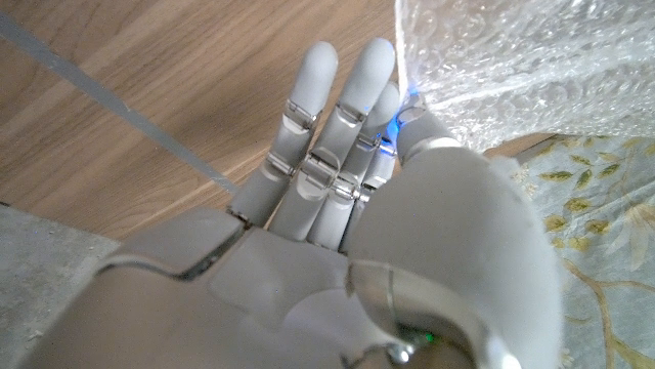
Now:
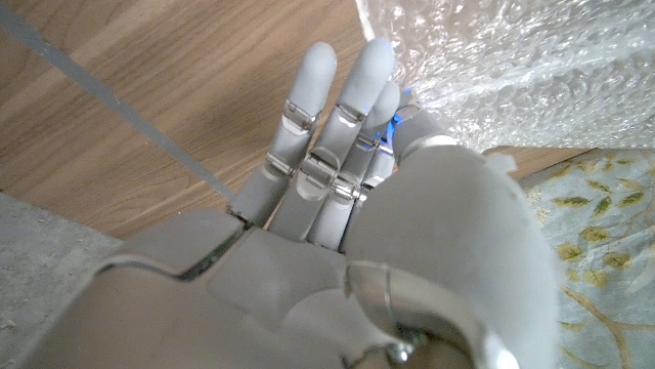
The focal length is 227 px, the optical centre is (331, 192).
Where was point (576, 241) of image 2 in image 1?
[561, 212]
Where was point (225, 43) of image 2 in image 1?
[234, 46]
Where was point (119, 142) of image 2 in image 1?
[128, 150]
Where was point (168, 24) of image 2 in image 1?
[178, 30]
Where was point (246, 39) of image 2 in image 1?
[254, 41]
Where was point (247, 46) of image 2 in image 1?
[255, 48]
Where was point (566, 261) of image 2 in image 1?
[553, 231]
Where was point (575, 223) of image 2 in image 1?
[560, 196]
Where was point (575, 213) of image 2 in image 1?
[560, 187]
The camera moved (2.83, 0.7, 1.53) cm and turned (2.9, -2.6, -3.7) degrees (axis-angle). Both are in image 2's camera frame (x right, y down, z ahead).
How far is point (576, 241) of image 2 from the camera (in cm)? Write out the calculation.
Match in image 1: (561, 212)
Lens distortion: small
Without the rotation = (561, 212) rotated by (-2.9, 2.6, 3.7) degrees = (583, 241)
Parallax in x = 583 - 576 = 7 px, too small to triangulate
Depth by eye ≈ 39.7 cm
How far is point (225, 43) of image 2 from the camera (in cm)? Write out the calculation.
Match in image 1: (234, 46)
Lens distortion: small, but non-square pixels can throw off triangulation
Depth by eye ≈ 24.0 cm
